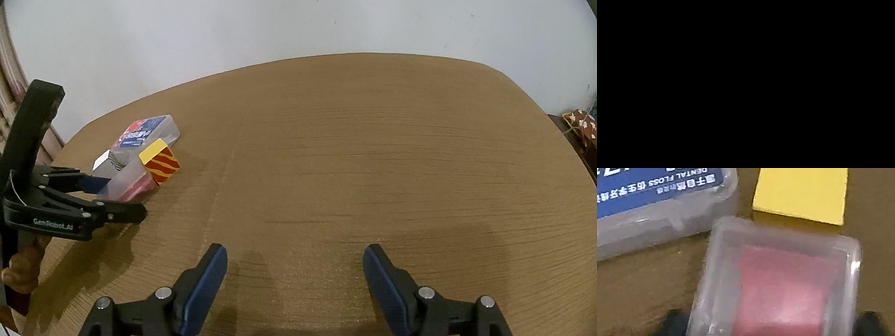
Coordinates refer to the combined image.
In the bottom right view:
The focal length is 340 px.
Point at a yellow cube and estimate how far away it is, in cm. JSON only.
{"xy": [801, 182], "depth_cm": 10.0}
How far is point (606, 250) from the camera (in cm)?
11.1
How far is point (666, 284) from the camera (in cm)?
11.9
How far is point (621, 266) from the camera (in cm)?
12.1
